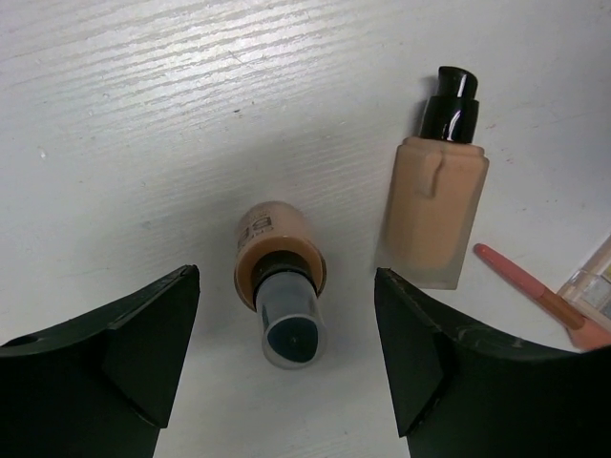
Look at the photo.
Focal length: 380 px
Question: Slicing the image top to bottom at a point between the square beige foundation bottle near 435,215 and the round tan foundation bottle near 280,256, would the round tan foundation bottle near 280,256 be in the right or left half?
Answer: left

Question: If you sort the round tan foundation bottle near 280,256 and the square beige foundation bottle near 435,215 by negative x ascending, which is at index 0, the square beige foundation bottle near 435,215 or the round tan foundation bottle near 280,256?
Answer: the square beige foundation bottle

